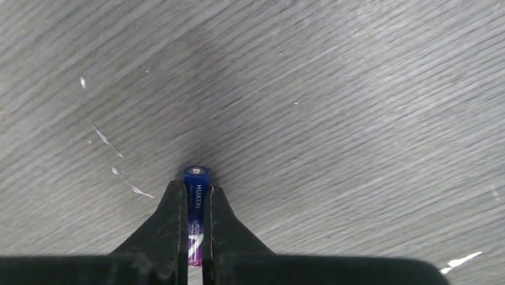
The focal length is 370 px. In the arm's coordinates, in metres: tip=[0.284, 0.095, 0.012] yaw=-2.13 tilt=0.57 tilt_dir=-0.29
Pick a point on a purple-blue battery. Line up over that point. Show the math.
Purple-blue battery: pixel (196, 199)
Spot straight below the gripper: (200, 191)
Error right in the picture ≈ 0.003 m
Error up in the picture ≈ 0.009 m (measured parallel to the ground, though from here the point appears below the landing spot)
Picture right, in the arm's axes = (cos(yaw), sin(yaw)) = (cos(-2.13), sin(-2.13)) = (-0.531, -0.848)
Picture up, in the arm's axes = (-sin(yaw), cos(yaw)) = (0.848, -0.531)
Move = error right · picture right + error up · picture up = 0.003 · (-0.531, -0.848) + 0.009 · (0.848, -0.531) = (0.006, -0.007) m
Target = tip + move = (0.284, 0.095) + (0.006, -0.007) = (0.290, 0.088) m
Distance to move = √(0.006² + (-0.007)²) = 0.009 m
Lined up to begin with (within 0.02 m)? 0.009 < 0.02, so yes
